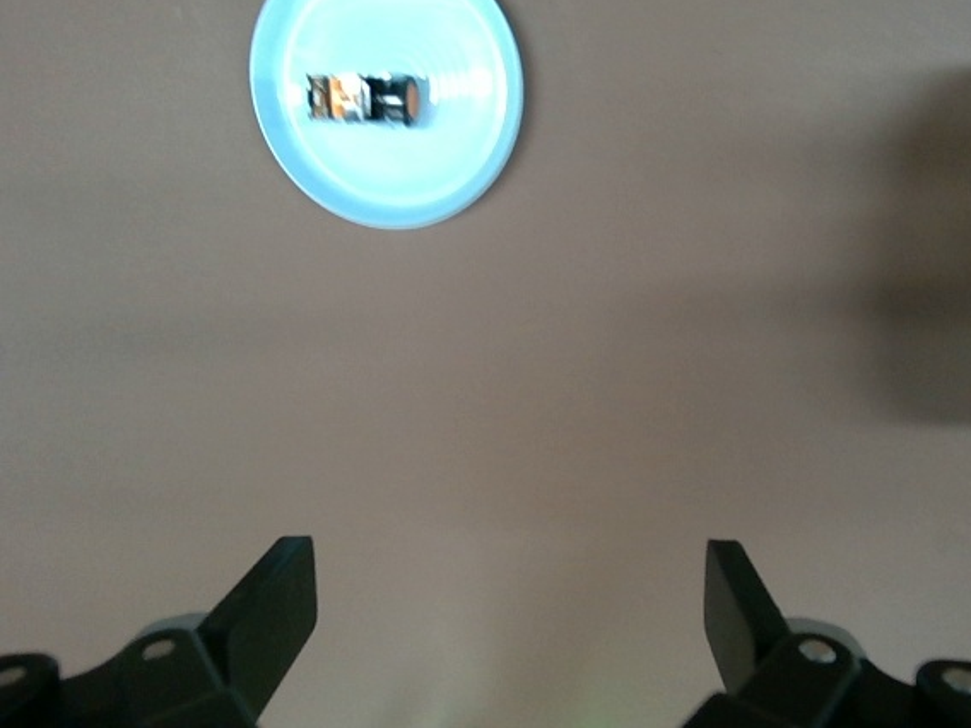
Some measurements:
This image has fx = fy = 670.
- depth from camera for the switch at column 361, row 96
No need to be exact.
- 424 millimeters
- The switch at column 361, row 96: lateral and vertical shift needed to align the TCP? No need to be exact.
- 113 millimeters left and 186 millimeters up
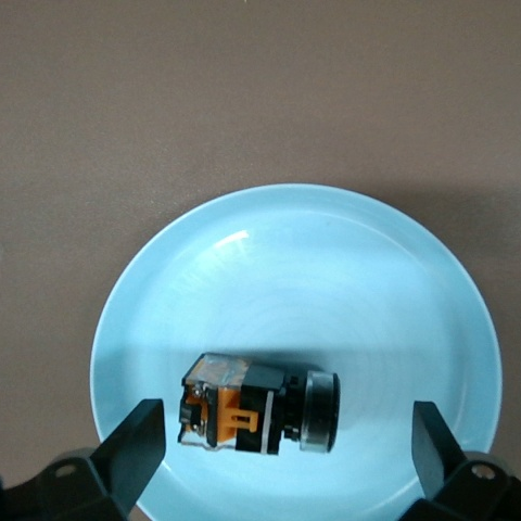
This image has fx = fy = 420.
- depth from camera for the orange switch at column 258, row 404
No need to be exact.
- 172 millimeters
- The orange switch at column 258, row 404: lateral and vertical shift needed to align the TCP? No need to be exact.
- 13 millimeters left and 4 millimeters up
